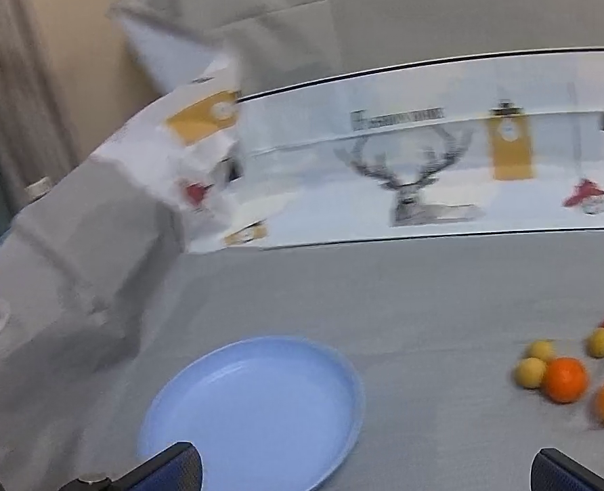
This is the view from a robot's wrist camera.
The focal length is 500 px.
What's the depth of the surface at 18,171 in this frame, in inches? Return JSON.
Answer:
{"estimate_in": 36.9}
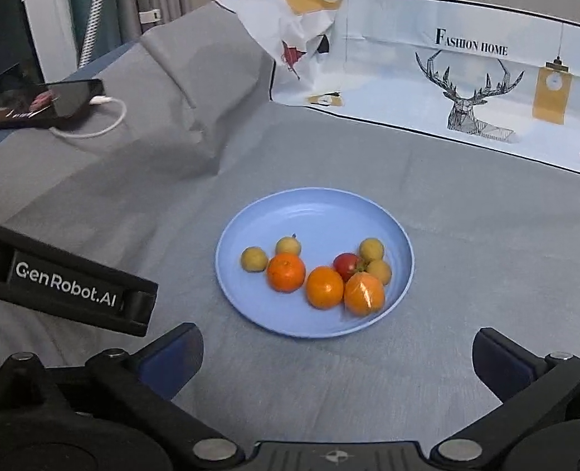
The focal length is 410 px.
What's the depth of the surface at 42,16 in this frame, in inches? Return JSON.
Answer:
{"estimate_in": 34.6}
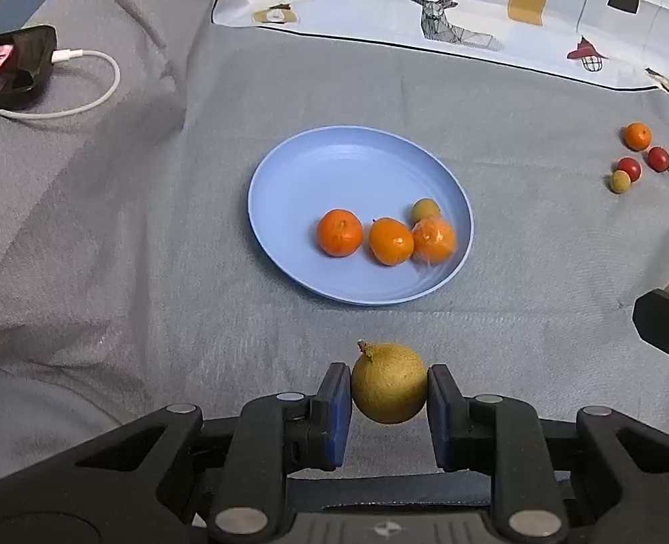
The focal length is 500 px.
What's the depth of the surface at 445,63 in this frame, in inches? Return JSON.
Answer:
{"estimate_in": 23.7}
